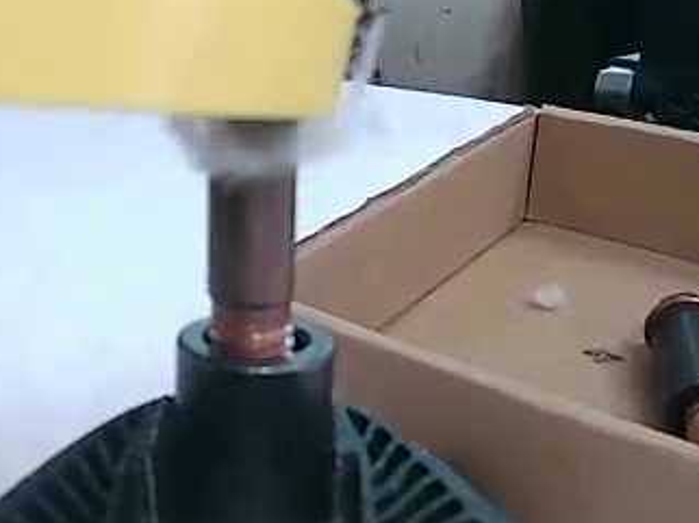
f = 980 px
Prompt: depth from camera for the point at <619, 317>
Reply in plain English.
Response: Roughly 12.3 in.

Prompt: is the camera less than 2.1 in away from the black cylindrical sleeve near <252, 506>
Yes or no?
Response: no

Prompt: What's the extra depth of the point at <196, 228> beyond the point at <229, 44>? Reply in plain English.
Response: Depth difference is 12.0 in.

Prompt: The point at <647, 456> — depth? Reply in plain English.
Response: Close to 7.4 in.

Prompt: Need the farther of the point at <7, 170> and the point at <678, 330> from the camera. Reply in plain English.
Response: Farther: the point at <7, 170>

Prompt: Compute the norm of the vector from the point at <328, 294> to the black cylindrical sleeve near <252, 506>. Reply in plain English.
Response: Close to 6.5 in.

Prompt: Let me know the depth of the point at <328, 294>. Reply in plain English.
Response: About 11.2 in from the camera.

